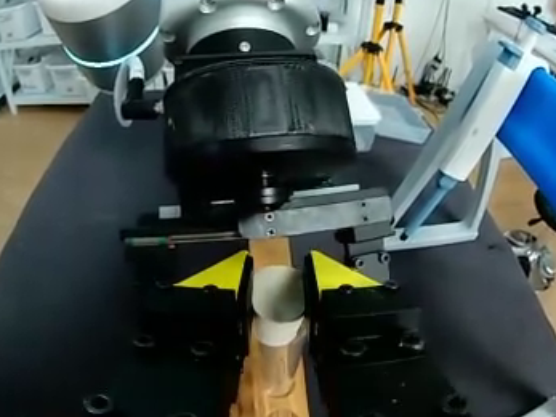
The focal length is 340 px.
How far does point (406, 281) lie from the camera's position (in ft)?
1.230

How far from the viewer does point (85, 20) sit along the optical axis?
0.177 metres

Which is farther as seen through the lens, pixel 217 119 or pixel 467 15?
pixel 467 15

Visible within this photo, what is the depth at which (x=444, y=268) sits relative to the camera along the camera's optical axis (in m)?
0.385

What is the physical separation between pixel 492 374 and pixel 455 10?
260.5 centimetres

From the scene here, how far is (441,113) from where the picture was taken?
2207 millimetres

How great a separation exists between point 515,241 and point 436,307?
1382 millimetres

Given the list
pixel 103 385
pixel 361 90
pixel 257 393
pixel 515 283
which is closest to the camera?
pixel 257 393

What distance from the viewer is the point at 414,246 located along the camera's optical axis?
40.7cm

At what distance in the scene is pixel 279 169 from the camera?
103 mm

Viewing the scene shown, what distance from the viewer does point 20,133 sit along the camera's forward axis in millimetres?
1675

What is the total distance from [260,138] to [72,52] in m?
0.237

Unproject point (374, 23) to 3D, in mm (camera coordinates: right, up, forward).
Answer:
(500, 923, 1484)

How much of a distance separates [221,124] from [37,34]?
2266 mm

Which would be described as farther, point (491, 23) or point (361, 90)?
point (491, 23)

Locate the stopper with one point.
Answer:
(276, 300)

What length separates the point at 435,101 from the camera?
7.556 ft

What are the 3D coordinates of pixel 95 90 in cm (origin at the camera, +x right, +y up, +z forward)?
(-107.1, 63.2, 167.0)
